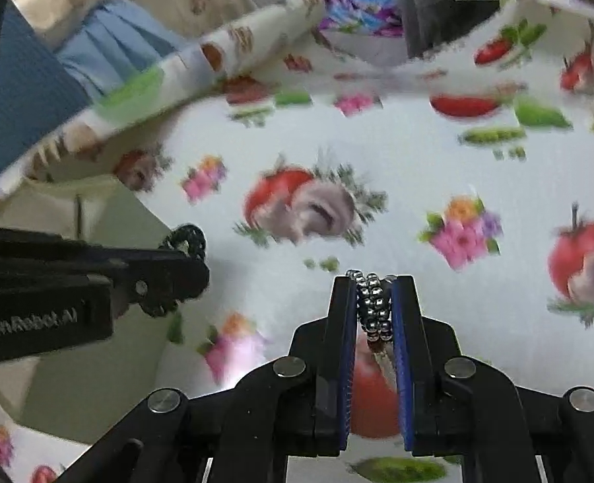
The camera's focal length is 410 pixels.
Prompt: Does the point at (355,425) appear deeper in the image than the point at (408,176)? (yes/no)
Response: No

Prompt: Could you figure out which of the point at (371,480) and the point at (441,246) is farther away?
Response: The point at (441,246)

Prompt: Would you say the point at (543,339) sits under 10 centimeters away from the camera? (yes/no)
Response: No

Prompt: What distance is the point at (105,291) from the camera at, in centimeters?
Response: 11.4 centimeters

Prompt: Distance between the point at (371,480) and the point at (408,176) please
Answer in centimeters.
Response: 21.9 centimeters

